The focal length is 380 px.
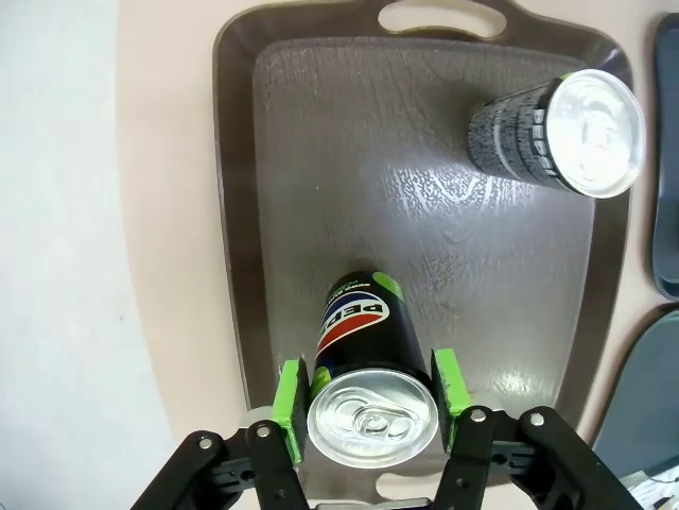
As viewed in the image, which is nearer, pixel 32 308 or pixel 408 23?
pixel 408 23

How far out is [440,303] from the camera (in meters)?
0.269

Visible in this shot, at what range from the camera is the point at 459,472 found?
78 millimetres

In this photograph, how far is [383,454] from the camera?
12.7 cm

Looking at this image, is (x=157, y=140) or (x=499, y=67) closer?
(x=499, y=67)

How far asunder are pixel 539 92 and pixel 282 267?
0.193 metres

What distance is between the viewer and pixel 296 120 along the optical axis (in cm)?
23.5

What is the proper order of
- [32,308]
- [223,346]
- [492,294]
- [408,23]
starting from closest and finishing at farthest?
[408,23] < [492,294] < [223,346] < [32,308]

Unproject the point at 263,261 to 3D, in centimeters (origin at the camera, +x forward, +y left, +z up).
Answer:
(26.3, 5.2, -0.1)

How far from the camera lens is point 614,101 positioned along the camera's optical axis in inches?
4.60

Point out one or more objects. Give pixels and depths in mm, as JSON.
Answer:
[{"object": "dark drink can", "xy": [370, 362], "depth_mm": 127}]

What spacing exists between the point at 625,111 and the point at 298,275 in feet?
0.718

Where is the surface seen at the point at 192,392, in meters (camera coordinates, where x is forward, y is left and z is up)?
(0.302, 0.126, -0.114)

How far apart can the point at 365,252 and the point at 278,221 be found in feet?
0.203

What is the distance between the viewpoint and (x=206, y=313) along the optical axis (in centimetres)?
27.9

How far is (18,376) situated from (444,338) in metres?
0.592

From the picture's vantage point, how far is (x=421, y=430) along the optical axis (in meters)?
0.124

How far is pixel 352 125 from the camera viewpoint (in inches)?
9.25
